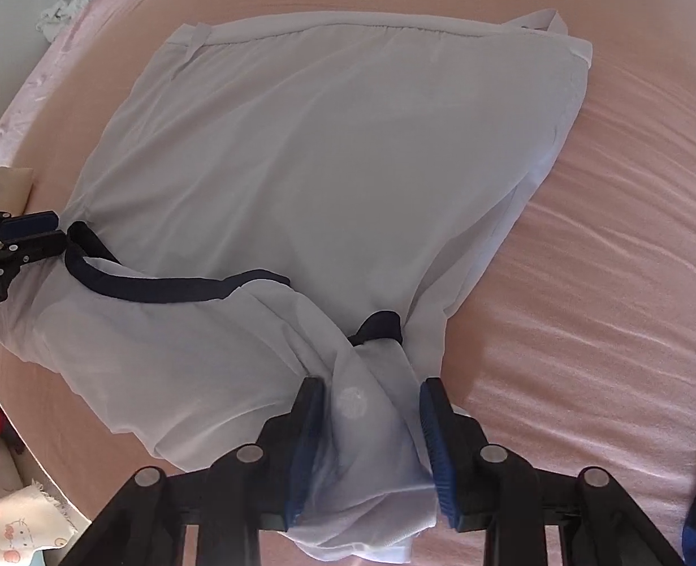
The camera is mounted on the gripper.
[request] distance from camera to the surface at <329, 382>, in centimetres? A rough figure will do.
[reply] The surface at <329, 382> sits about 13 centimetres away.
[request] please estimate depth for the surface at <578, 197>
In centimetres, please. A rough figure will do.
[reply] Roughly 16 centimetres.
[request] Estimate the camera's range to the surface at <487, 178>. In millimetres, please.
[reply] The surface at <487, 178> sits about 160 millimetres away.
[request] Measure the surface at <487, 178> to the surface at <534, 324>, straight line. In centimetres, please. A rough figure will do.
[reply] Around 8 centimetres.
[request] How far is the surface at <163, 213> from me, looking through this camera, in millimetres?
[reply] I'd say 203 millimetres.
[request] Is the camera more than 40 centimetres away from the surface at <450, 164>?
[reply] no
